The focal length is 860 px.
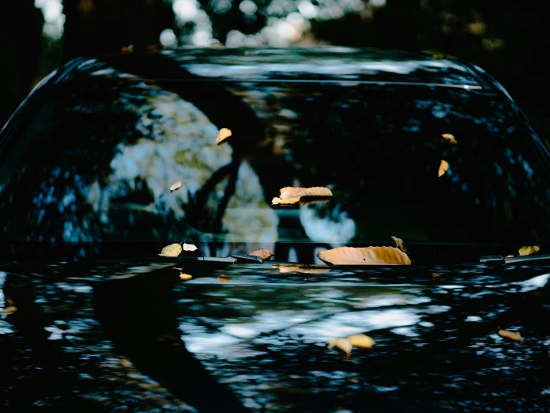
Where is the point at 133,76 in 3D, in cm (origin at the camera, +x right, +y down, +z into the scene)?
(-52, -48, 320)

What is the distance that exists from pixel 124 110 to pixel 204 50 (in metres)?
0.60

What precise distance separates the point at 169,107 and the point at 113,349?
1400 millimetres

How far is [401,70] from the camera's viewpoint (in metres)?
3.28

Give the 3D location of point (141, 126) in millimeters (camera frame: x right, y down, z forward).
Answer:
(-477, -285, 3084)

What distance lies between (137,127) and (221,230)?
0.54 metres

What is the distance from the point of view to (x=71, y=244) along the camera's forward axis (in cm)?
270

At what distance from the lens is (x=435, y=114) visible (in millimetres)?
3135

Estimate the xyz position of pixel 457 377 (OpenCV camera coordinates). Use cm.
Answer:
(37, 34, 172)

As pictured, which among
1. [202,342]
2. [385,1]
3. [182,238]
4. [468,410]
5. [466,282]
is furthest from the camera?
[385,1]

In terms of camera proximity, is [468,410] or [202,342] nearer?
[468,410]

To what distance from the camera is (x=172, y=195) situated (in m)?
2.95

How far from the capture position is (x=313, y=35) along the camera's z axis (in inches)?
910

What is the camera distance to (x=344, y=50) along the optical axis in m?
3.61

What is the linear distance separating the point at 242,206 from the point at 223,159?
188mm

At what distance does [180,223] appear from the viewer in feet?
9.38

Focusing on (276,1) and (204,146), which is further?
(276,1)

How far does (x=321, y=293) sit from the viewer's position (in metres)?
2.21

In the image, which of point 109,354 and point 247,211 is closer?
point 109,354

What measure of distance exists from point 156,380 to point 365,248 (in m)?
1.12

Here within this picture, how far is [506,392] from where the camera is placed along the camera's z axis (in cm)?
167

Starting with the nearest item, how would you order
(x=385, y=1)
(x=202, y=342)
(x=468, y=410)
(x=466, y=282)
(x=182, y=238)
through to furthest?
(x=468, y=410) → (x=202, y=342) → (x=466, y=282) → (x=182, y=238) → (x=385, y=1)

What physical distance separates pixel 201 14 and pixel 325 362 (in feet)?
61.4
